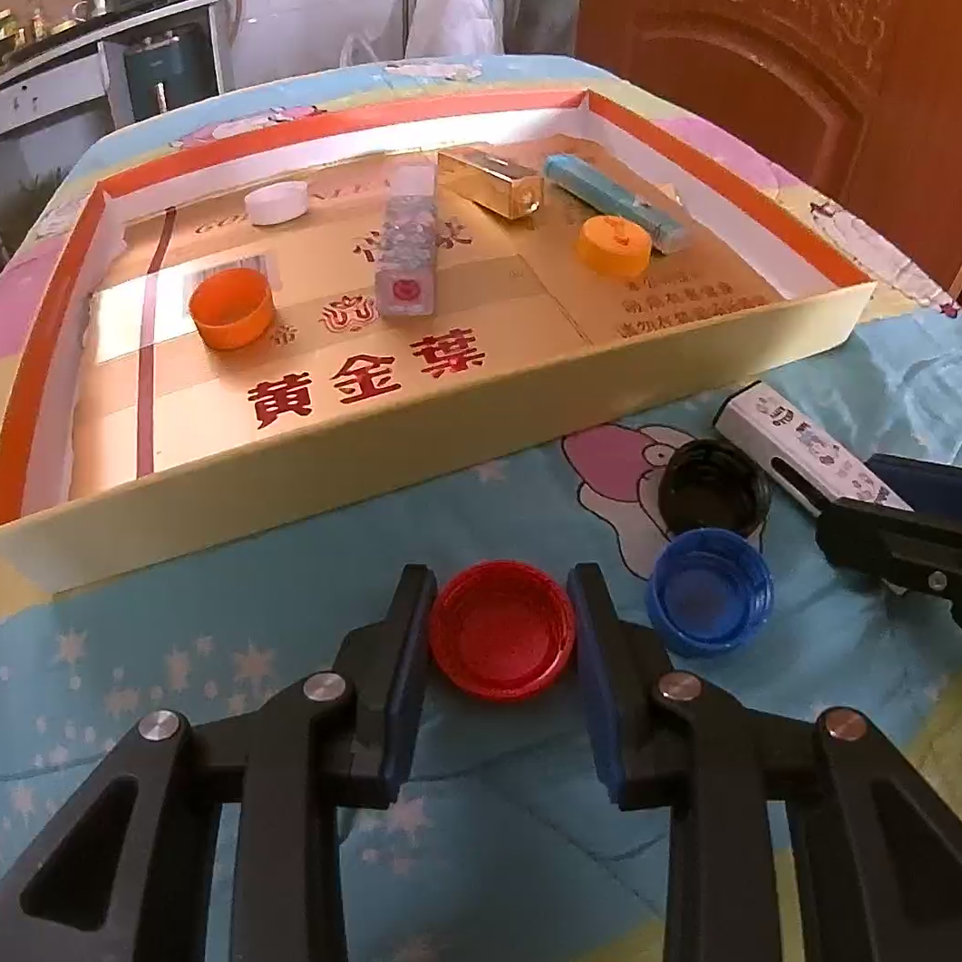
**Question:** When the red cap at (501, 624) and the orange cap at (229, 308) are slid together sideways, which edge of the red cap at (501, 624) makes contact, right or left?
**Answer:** left

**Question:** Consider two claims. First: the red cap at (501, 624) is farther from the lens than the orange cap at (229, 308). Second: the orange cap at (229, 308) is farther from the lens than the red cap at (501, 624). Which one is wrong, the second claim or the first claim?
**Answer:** the first claim

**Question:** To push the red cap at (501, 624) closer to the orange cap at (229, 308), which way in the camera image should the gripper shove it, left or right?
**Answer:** left

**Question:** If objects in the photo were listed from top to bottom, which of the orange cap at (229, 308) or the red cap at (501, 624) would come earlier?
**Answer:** the orange cap

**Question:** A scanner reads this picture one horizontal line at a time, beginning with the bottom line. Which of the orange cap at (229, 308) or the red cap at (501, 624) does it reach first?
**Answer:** the red cap

